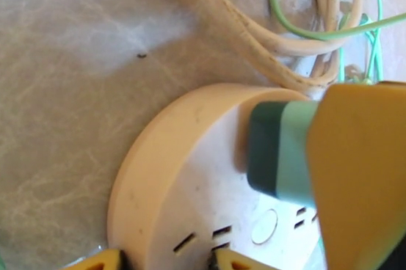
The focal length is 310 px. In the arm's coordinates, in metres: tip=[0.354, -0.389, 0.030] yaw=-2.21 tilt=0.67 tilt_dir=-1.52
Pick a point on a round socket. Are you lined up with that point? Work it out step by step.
Round socket: at (189, 178)
Where the gripper would land if it went straight down: (169, 256)
Offset right in the picture ≈ 0.000 m
Offset up in the picture ≈ 0.029 m
Picture right, in the arm's axes = (cos(yaw), sin(yaw)) = (cos(-2.21), sin(-2.21)) = (-0.597, -0.803)
Picture up, in the arm's axes = (-sin(yaw), cos(yaw)) = (0.803, -0.597)
Move = offset right × picture right + offset up × picture up = 0.000 × (-0.597, -0.803) + 0.029 × (0.803, -0.597) = (0.023, -0.017) m
Goal = tip + move = (0.354, -0.389) + (0.023, -0.017) = (0.377, -0.406) m
Distance to move = √(0.023² + (-0.017)²) = 0.029 m
Lined up (within 0.02 m)? 0.029 ≥ 0.02, so no
